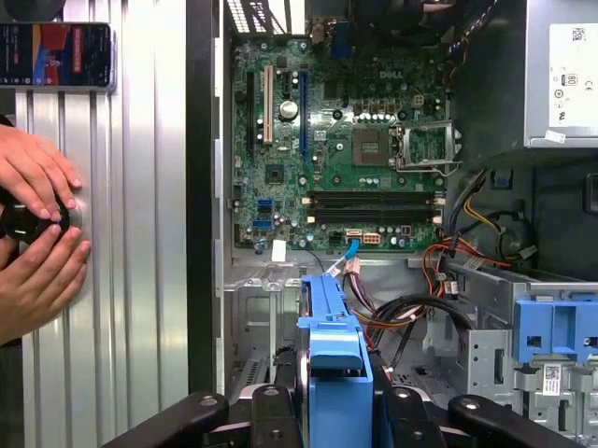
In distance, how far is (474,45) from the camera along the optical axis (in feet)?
1.199

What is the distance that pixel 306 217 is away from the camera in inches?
16.93

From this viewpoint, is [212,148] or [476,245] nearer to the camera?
[212,148]

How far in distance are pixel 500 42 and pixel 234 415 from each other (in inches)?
14.12

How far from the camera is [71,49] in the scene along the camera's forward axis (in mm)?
434

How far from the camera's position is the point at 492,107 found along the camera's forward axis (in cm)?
33.0

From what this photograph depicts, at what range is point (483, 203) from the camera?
434 millimetres

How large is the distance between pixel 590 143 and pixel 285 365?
29.5 cm

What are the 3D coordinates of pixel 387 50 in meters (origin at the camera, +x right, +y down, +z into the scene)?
(0.101, -0.204, 0.421)

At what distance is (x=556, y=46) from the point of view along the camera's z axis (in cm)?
27.9

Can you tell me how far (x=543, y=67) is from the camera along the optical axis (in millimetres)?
280

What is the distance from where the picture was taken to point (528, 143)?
0.283 meters

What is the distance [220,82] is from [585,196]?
0.971 feet

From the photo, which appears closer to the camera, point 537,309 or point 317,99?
point 537,309

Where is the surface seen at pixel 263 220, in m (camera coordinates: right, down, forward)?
(-0.040, -0.009, 0.428)

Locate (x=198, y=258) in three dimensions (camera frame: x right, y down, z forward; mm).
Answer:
(-75, 22, 278)

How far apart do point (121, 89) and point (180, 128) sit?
0.286ft

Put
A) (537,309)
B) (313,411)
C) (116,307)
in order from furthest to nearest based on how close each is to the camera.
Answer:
(116,307), (537,309), (313,411)

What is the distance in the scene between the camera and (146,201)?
17.83 inches

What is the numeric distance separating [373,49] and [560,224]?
0.915 ft

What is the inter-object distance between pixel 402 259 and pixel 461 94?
0.193 m

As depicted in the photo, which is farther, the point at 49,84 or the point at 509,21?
the point at 49,84

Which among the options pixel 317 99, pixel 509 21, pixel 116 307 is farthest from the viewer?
pixel 116 307
